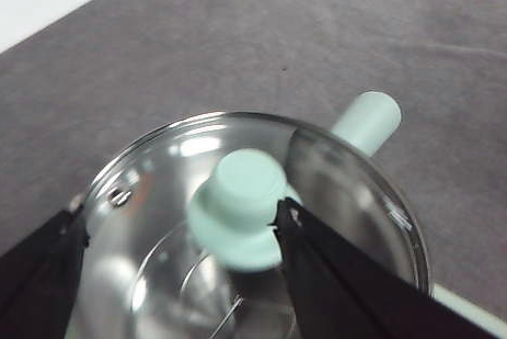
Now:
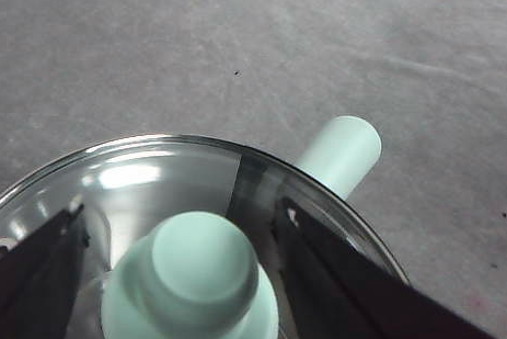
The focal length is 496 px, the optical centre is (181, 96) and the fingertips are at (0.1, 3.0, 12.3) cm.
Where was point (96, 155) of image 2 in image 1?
[178, 128]
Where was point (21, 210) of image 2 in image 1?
[134, 162]
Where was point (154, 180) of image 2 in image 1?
[219, 148]
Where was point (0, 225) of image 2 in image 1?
[122, 171]
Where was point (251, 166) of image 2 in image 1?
[290, 132]
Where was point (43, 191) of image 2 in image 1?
[147, 151]
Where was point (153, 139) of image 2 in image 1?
[216, 119]
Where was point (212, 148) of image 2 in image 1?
[261, 121]
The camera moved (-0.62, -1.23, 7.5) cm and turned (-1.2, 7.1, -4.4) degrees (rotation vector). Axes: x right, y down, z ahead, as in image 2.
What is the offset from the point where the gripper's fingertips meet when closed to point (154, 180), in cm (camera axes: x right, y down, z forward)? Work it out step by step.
Match in image 1: (219, 148)
Lens distortion: small
With the camera's turn undone = (219, 148) rotated by (1.2, -7.1, 4.4) degrees = (154, 138)
Parallax in y = 138 - 180 = -42 px
Pixels from centre = 138 - 96 = 42 px
Depth = (focal length * move down - pixels from centre * move ahead) / parallax = (496 * (-1.23) - 42 * 7.5) / (-42) = (-610.08 - 315) / (-42) = -925.08 / (-42) = 22.0 cm
Right of the camera = (x - centre x) * depth / focal length = (154 - 181) * 22.0 / 496 = -1.2 cm
Down from the camera = (y - centre y) * depth / focal length = (180 - 96) * 22.0 / 496 = 3.7 cm
Offset = (right, down, depth) - fingertips = (-1.2, 3.7, 22.0) - (0.1, 3.0, 12.3) = (-1.3, 0.7, 9.7) cm
If I closed now, would that point be between the fingertips? no
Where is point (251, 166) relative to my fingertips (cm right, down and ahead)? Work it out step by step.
Match in image 1: (290, 132)
Lens distortion: small
With the camera's turn undone = (290, 132) rotated by (1.2, -7.1, 4.4) degrees = (224, 127)
Parallax in y = 127 - 166 = -39 px
Pixels from centre = 127 - 96 = 31 px
Depth = (focal length * move down - pixels from centre * move ahead) / parallax = (496 * (-1.23) - 31 * 7.5) / (-39) = (-610.08 - 232.5) / (-39) = -842.58 / (-39) = 21.6 cm
Right of the camera = (x - centre x) * depth / focal length = (251 - 181) * 21.6 / 496 = 3.0 cm
Down from the camera = (y - centre y) * depth / focal length = (166 - 96) * 21.6 / 496 = 3.0 cm
Offset = (right, down, depth) - fingertips = (3.0, 3.0, 21.6) - (0.1, 3.0, 12.3) = (2.9, 0.0, 9.3) cm
If I closed now, would that point be between the fingertips? no
